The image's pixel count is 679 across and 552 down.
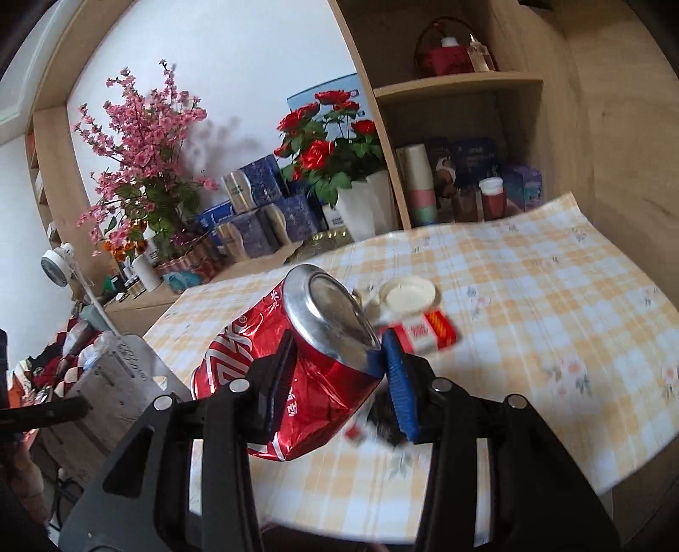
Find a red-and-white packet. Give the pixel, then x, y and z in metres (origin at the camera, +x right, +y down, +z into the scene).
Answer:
(425, 331), at (0.107, 0.075, 0.311)

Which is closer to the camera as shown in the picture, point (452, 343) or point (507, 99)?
point (452, 343)

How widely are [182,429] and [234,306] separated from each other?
563mm

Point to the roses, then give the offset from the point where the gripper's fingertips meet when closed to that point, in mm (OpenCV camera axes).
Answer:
(331, 157), offset (-19, -284, 399)

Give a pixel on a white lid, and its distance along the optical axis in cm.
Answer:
[408,293], 41.7 cm

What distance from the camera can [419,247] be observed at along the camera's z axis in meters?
0.552

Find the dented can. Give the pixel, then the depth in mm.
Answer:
(324, 393), 110 mm

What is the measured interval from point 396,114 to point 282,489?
947 millimetres

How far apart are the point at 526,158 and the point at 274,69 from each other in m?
0.910

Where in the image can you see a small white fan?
(57,263)

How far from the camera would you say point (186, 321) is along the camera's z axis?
603 millimetres

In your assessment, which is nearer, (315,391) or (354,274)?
(315,391)

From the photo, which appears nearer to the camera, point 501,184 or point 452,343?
point 452,343

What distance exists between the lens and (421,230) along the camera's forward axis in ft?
1.955

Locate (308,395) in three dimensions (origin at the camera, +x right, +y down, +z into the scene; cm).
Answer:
(-1.4, 5.6, 10.9)

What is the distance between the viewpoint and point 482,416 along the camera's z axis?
6.2 cm

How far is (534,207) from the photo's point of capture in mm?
563

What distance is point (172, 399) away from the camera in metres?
0.064

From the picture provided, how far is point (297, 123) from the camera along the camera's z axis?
50.4 centimetres

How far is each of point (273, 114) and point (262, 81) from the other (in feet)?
0.500

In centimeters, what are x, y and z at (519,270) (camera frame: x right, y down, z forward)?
(30.7, -0.2, 37.1)

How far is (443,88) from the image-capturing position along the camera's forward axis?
47.0 centimetres
